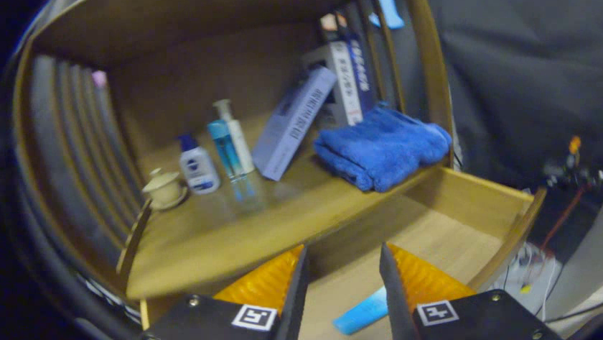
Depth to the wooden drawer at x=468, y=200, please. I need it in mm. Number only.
279
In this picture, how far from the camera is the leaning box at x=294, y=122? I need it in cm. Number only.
38.5
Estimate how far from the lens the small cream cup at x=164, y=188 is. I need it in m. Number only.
0.390
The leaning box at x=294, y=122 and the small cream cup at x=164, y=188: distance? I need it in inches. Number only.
11.1
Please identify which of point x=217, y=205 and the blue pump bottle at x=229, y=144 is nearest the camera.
point x=217, y=205
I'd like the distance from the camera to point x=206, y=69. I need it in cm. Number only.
43.5
